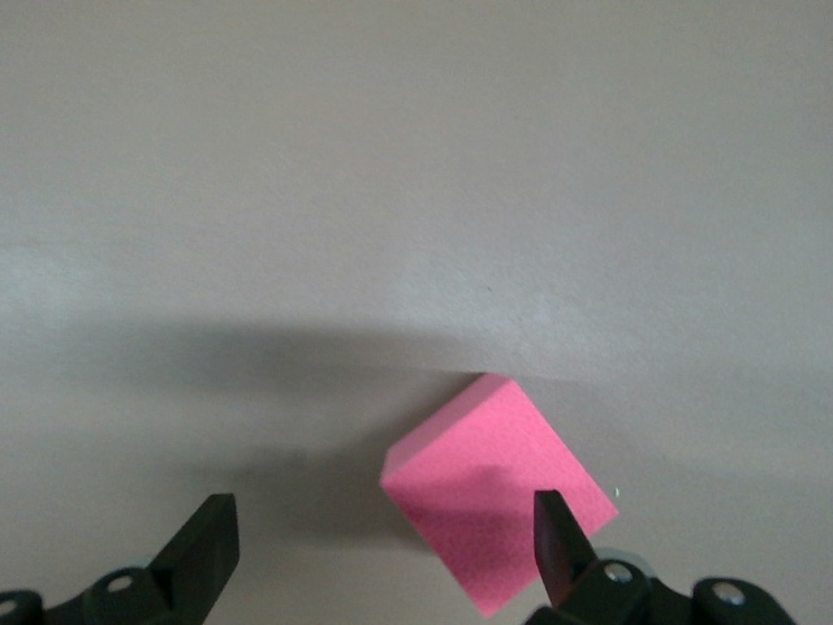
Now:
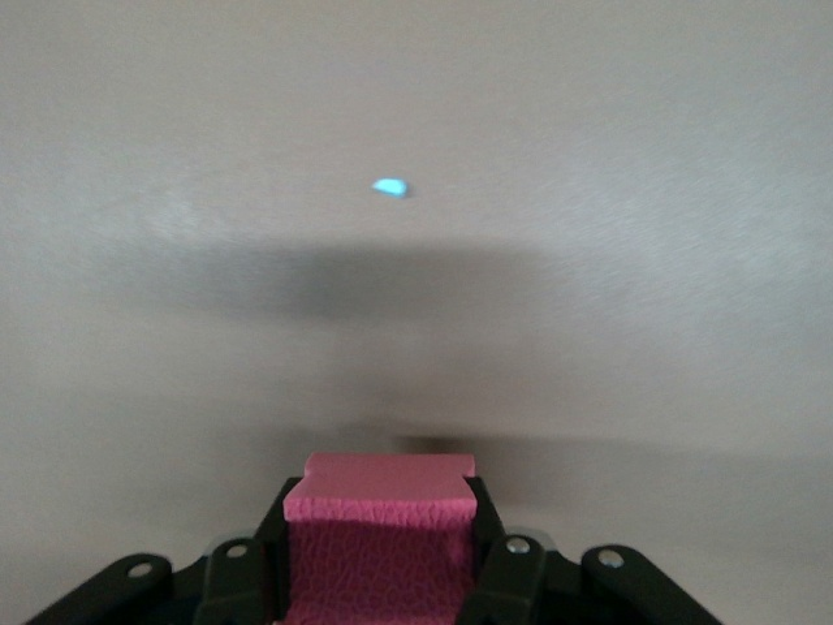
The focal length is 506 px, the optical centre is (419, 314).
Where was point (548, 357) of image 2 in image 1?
[58, 451]
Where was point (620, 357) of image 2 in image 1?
[117, 451]
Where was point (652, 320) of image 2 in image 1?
[144, 420]
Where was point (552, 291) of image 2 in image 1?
[64, 393]
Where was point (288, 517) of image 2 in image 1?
on the gripper
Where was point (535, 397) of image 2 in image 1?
[45, 487]
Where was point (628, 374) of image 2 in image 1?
[123, 466]
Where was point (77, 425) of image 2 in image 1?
out of view
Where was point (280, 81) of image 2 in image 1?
out of view
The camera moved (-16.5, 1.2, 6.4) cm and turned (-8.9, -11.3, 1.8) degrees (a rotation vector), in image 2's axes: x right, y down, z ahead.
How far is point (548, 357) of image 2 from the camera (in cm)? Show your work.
Match in image 1: (58, 451)
Lens distortion: small
Without the rotation = (58, 451) rotated by (8.9, 11.3, -1.8) degrees = (202, 368)
Disparity in x = 202 - 548 = -346 px
Pixels from centre = 202 - 419 = -217 px
Depth = (focal length * move right - pixels from centre * move ahead) / disparity = (506 * (-16.5) - (-217) * 6.4) / (-346) = (-8349 - (-1388.8)) / (-346) = -6960.2 / (-346) = 20.1 cm
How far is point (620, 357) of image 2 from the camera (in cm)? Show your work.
Match in image 1: (117, 451)
Lens distortion: small
Without the rotation = (117, 451) rotated by (8.9, 11.3, -1.8) degrees = (249, 368)
Disparity in x = 249 - 620 = -371 px
Pixels from centre = 249 - 419 = -170 px
Depth = (focal length * move right - pixels from centre * move ahead) / disparity = (506 * (-16.5) - (-170) * 6.4) / (-371) = (-8349 - (-1088)) / (-371) = -7261 / (-371) = 19.6 cm
